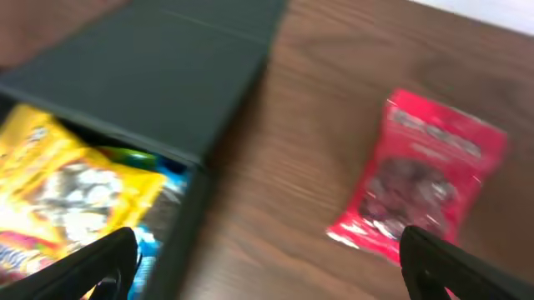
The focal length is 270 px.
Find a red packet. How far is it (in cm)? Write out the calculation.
Pixel: (421, 180)
Edges: (386, 257), (454, 108)
Size in pixels = sqrt((454 - 386)^2 + (257 - 108)^2) = 164 px
Real size ≈ 16.3 cm
Distance from the camera = focal length * real size / size in pixels = 270 * 16.3 / 164 = 26.8 cm
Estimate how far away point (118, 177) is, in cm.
23.4
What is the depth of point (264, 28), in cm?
32.4
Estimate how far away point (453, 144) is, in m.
0.258
